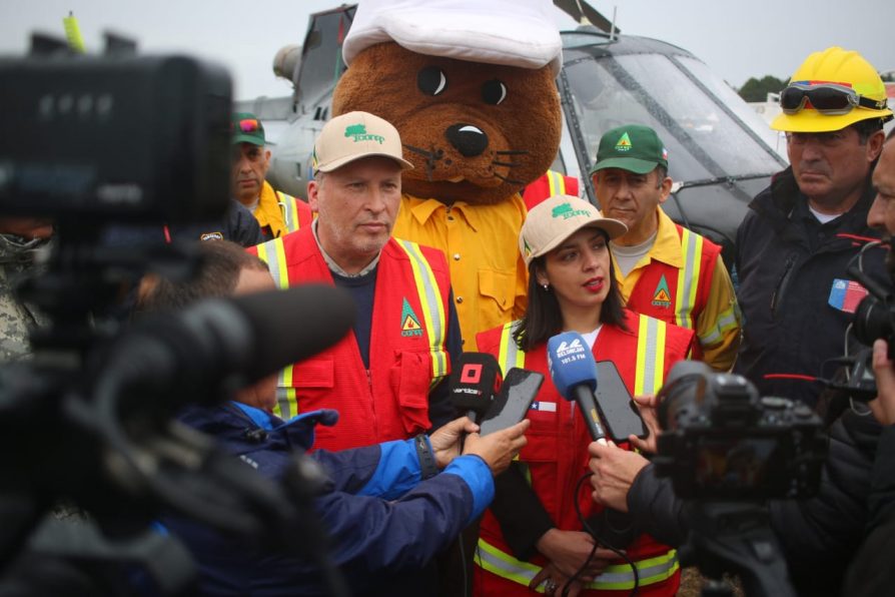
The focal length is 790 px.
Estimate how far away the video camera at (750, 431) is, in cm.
132.8
